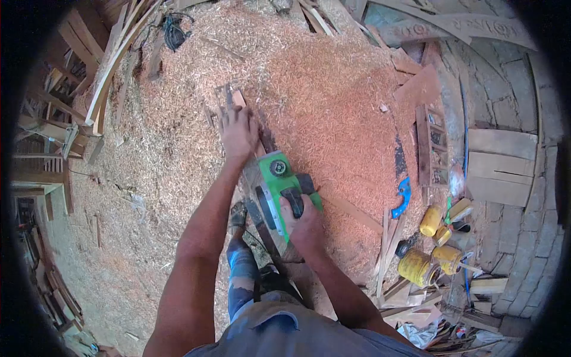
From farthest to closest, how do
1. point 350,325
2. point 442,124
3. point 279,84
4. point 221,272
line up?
point 221,272 > point 442,124 > point 279,84 > point 350,325

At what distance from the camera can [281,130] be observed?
570 millimetres

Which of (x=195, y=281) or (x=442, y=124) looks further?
(x=442, y=124)

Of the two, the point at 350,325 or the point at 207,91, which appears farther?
the point at 207,91

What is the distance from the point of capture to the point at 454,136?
2.416 ft

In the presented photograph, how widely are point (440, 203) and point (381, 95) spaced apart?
67.7 centimetres

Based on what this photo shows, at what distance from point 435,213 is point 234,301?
968 millimetres

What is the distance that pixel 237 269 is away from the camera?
674 millimetres

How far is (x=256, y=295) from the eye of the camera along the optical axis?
0.559 metres

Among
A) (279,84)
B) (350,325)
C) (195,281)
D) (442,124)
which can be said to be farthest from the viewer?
(442,124)

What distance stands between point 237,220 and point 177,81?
948 millimetres

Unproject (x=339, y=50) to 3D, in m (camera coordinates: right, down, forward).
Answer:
(0.191, -0.523, 0.562)

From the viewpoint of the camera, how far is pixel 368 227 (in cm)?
66.8

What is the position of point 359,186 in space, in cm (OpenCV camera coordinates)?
(24.8, 1.1, 62.7)

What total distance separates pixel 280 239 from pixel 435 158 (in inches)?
30.16

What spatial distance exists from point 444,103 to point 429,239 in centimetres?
79.9

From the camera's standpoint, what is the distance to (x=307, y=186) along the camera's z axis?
0.463m

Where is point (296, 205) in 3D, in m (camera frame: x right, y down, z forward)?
(0.011, 0.048, 0.388)

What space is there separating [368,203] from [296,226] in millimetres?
394

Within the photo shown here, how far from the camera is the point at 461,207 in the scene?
70.9 cm

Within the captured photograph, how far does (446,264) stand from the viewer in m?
0.679

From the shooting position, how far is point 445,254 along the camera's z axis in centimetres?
72.4
